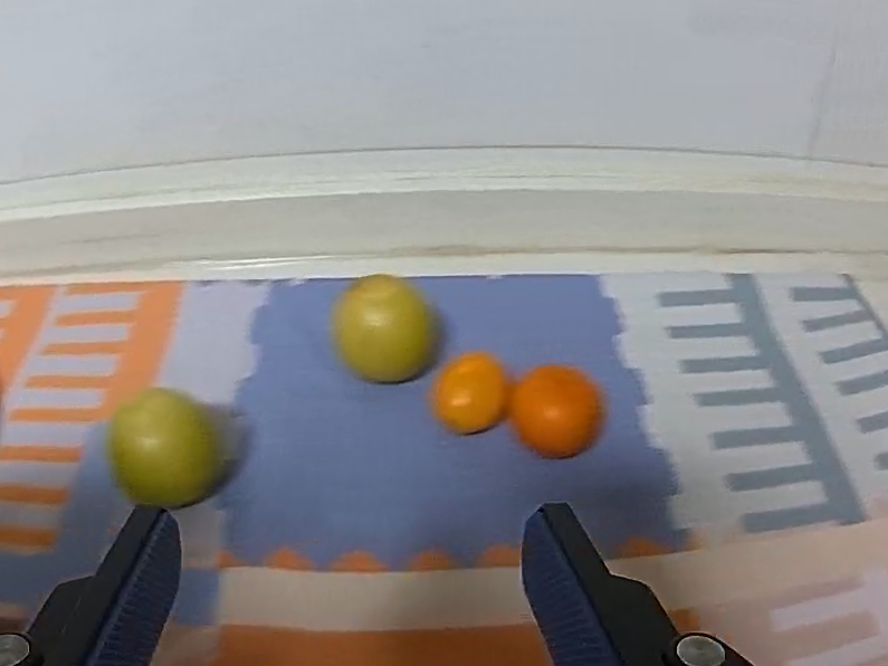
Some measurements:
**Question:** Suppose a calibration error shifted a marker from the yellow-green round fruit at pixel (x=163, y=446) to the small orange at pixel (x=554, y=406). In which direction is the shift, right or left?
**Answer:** right

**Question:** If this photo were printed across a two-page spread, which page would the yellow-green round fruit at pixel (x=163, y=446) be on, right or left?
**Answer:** left

